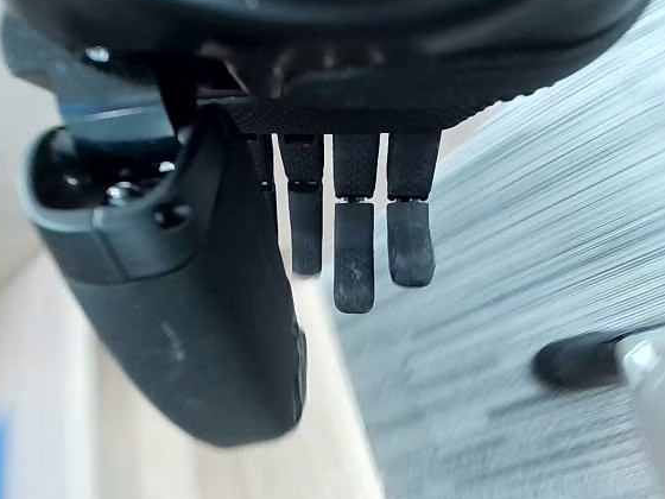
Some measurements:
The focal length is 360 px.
How far from the camera would you say point 356,373 is?
=> The distance between the lens and point 356,373 is 26.5 inches.
Give me the direct distance from point 577,178 to point 398,6.
=> The Euclidean distance from point 577,178 to point 398,6 measures 24.8 inches.
what is distance of point 378,396 to the camera
=> The estimated depth of point 378,396 from the camera is 25.3 inches.
Need depth of point 398,6 from the camera.
=> The depth of point 398,6 is 1.6 inches.
how far is it point 356,373 to point 261,109
=> Going straight from point 356,373 to point 261,109 covers 25.8 inches.
point 261,109 further from lens than point 388,381
=> no
How far is point 545,295 from where the picture was taken?
=> Point 545,295 lies at roughly 21.0 inches from the camera.
How far does the camera sit from point 577,178?
=> Point 577,178 sits 21.4 inches from the camera.
